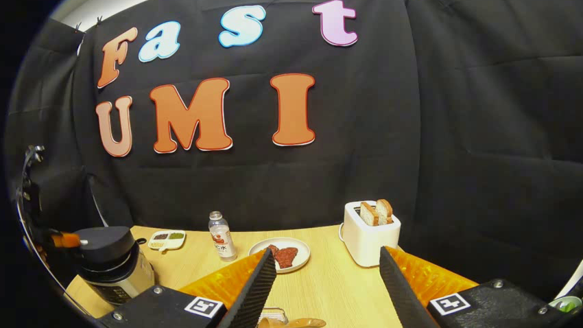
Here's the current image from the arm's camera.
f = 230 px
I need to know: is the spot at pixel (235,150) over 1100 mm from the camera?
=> nope
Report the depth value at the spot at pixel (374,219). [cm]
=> Its depth is about 50.7 cm.
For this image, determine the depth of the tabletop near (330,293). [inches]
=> Close to 17.6 in.
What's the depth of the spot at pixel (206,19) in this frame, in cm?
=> About 69.7 cm.
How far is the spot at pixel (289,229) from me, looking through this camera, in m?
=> About 0.897 m.
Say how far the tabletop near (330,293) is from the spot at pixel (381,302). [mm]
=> It's about 127 mm.
